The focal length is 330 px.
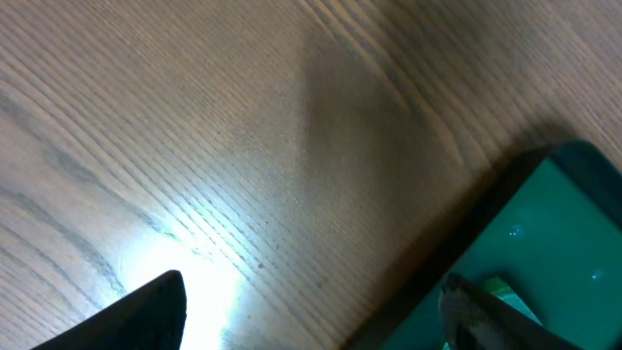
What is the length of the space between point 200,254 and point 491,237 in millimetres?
225

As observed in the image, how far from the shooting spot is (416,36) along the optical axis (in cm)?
24.7

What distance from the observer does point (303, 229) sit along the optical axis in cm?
24.8

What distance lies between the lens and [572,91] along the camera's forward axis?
0.260 meters

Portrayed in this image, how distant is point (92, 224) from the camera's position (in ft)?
0.774

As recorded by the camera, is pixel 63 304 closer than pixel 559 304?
Yes

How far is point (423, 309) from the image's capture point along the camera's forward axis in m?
0.251

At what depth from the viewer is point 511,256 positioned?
260mm

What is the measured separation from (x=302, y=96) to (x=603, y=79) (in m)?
0.244

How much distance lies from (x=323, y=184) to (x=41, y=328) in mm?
231

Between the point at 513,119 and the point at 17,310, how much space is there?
399 mm

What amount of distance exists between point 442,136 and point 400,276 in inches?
4.51

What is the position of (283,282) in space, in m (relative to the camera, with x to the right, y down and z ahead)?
(-0.021, 0.082, 0.249)

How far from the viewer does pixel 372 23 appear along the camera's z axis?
244 mm

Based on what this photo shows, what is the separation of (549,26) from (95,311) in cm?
41.0

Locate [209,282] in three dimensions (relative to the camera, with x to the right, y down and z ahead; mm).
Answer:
(-76, 81, 245)

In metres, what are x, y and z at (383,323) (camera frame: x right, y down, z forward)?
(0.054, 0.111, 0.244)

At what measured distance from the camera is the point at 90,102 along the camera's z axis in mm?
231

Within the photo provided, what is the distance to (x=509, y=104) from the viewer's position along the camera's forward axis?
0.841 feet

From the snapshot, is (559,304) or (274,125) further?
(559,304)
